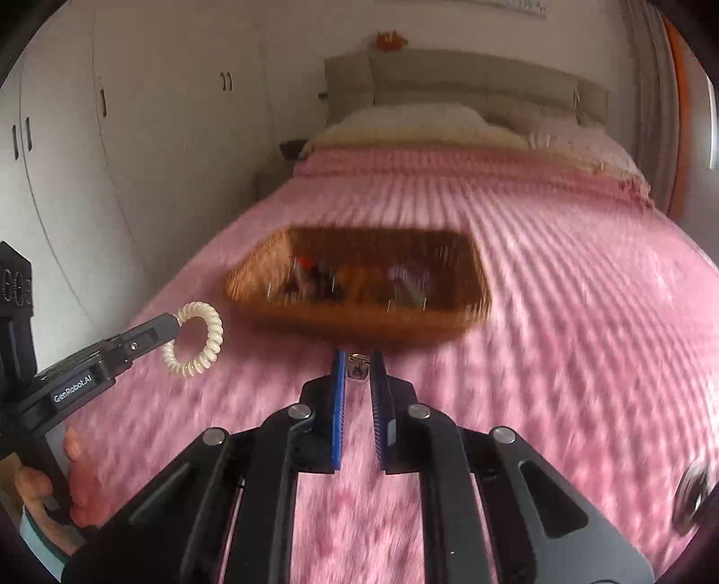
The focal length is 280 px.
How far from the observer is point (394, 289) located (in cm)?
32.5

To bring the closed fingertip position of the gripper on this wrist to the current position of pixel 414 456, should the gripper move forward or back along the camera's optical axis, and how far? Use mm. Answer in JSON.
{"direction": "back", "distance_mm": 61}

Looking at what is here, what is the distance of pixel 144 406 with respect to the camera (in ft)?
0.76

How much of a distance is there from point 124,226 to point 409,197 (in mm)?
1082

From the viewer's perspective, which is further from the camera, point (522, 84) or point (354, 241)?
point (522, 84)

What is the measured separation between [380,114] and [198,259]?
3.361 ft

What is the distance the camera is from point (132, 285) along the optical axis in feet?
2.87

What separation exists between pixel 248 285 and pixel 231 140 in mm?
1513

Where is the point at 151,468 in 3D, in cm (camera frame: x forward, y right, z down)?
(17.3, -20.5, 17.4)

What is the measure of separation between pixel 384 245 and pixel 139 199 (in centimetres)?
111.9

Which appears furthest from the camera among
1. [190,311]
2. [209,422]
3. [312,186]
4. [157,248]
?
[157,248]

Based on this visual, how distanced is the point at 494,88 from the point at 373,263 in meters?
1.58

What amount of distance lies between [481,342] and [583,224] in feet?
1.72

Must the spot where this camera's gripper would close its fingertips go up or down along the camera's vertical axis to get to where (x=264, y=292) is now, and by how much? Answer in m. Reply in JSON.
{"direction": "up", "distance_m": 0.036}

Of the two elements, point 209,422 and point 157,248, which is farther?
point 157,248

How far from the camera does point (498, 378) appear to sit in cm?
23.8

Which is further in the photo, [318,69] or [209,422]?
[318,69]

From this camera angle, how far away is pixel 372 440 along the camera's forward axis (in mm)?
208

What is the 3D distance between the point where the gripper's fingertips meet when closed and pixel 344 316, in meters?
0.12

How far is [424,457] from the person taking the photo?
0.07 m

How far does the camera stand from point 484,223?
0.51 metres

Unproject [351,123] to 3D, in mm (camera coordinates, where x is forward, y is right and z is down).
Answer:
(1080, -32, -758)

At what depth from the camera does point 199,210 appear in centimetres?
123.3

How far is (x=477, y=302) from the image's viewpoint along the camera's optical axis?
0.24 m

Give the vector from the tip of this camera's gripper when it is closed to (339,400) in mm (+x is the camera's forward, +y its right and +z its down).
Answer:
(-44, -7, -1)

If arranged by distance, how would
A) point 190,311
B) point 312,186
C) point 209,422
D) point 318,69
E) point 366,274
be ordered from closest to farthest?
point 190,311
point 209,422
point 366,274
point 312,186
point 318,69

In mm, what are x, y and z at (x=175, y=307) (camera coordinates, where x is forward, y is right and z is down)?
(380, -298, 24)
